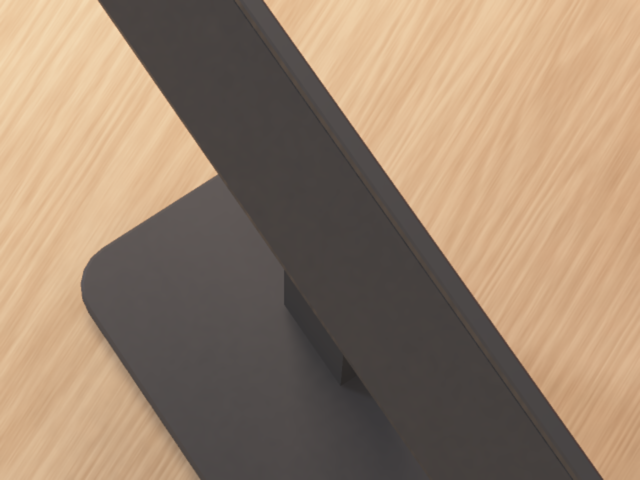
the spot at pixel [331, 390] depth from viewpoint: 1.53 m.
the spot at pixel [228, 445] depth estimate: 1.52 m.
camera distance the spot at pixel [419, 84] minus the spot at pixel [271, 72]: 0.45 m.
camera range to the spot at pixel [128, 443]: 1.53 m.
